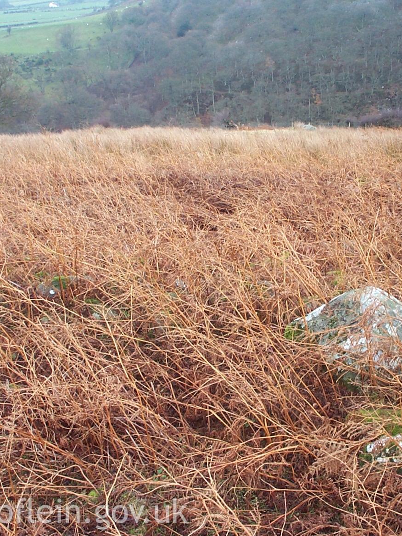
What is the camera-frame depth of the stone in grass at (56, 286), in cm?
303.9
